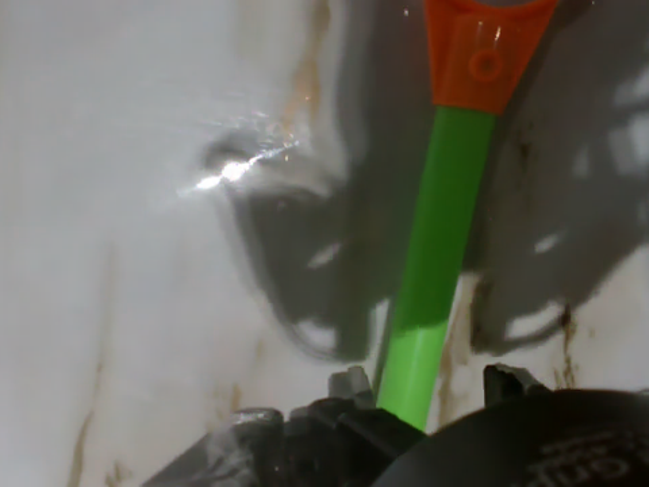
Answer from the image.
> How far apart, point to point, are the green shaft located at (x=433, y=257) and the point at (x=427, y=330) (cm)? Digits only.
3
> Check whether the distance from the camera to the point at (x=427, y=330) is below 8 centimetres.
No
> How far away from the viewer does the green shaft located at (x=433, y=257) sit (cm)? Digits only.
20
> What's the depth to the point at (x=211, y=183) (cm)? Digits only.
22
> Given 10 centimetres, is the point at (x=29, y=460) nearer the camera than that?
No
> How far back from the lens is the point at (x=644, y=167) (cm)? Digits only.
22
